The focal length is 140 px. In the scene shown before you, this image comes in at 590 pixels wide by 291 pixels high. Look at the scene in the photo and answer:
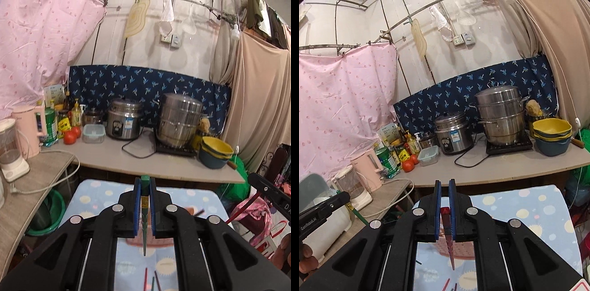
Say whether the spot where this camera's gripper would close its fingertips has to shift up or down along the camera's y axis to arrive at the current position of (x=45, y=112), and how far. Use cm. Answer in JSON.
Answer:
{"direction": "up", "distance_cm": 22.5}

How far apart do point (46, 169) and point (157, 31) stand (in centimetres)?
131.8

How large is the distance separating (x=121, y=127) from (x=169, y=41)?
34.04 inches

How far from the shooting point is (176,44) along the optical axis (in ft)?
3.091

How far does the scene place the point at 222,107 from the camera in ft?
3.364

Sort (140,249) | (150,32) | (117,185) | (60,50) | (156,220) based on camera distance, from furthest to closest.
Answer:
(150,32) → (60,50) → (117,185) → (140,249) → (156,220)

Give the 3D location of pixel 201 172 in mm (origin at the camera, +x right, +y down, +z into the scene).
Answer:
(334, 159, 762)

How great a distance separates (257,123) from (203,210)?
1014 mm

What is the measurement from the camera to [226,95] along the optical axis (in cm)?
101.8

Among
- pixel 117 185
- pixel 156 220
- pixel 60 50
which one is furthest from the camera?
pixel 60 50

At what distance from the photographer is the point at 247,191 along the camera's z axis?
86.8 centimetres

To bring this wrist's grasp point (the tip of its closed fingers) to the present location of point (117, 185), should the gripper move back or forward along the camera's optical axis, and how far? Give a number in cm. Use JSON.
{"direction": "forward", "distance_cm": 47.6}

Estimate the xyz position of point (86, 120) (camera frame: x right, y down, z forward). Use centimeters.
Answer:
(-47.0, -19.6, 101.1)

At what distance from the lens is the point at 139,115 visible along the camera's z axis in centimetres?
91.1

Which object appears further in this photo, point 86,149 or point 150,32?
point 150,32

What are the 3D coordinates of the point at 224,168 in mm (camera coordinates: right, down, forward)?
(559, 162, 845)

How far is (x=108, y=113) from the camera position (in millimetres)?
888

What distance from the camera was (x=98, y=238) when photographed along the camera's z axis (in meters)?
0.047

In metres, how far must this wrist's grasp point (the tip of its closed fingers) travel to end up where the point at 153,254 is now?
0.368

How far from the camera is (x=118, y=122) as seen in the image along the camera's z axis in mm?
868

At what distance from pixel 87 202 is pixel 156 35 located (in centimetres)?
132.0

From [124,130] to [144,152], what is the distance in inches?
7.67

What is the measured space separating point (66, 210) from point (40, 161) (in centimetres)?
28.5

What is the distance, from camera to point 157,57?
3.380ft

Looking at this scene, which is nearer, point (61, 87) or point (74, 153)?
point (74, 153)

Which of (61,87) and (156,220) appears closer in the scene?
(156,220)

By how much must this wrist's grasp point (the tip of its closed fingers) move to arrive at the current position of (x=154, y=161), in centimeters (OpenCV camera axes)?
(5.3, 5.7, 65.3)
